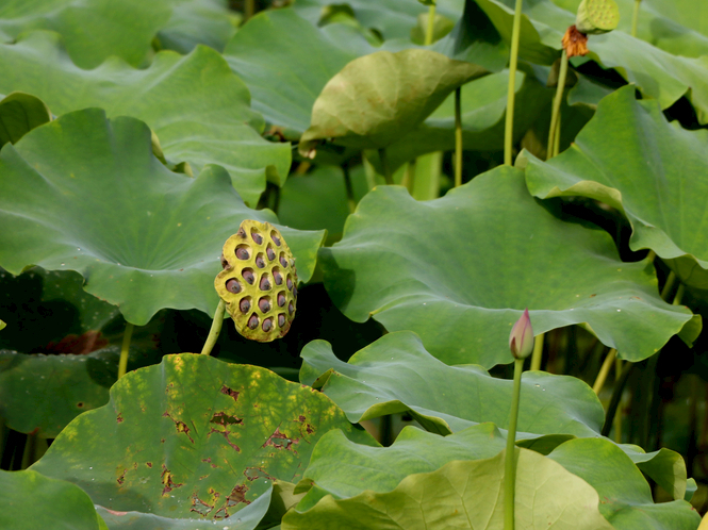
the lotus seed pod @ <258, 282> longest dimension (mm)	113
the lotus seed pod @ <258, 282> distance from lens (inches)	51.3
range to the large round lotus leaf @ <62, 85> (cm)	167.3
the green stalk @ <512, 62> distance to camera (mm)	1575
